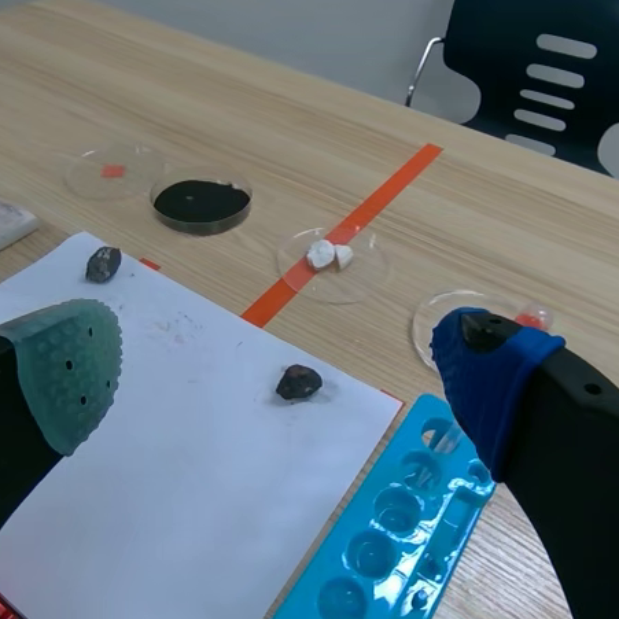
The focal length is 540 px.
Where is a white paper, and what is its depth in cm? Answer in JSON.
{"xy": [165, 534], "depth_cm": 27.8}
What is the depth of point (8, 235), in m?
0.412
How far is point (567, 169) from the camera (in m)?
0.558
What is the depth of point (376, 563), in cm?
24.1
